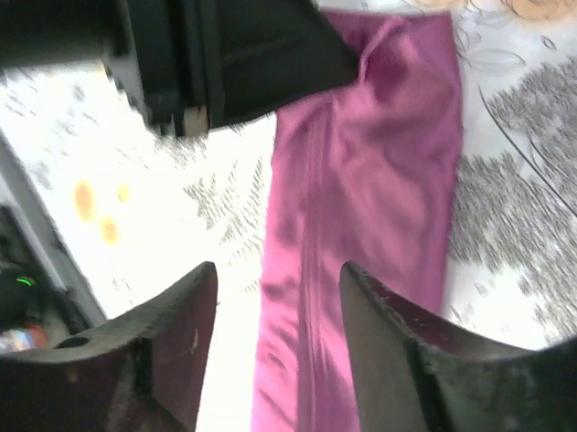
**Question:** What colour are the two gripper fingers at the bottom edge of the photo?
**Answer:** Black

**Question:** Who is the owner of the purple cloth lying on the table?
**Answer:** The owner of the purple cloth cannot be determined from the photo.

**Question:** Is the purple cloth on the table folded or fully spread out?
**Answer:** Folded

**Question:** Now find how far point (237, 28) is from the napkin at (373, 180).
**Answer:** 9.1 cm

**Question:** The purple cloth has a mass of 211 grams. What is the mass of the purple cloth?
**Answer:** The mass of the purple cloth is 211 grams.

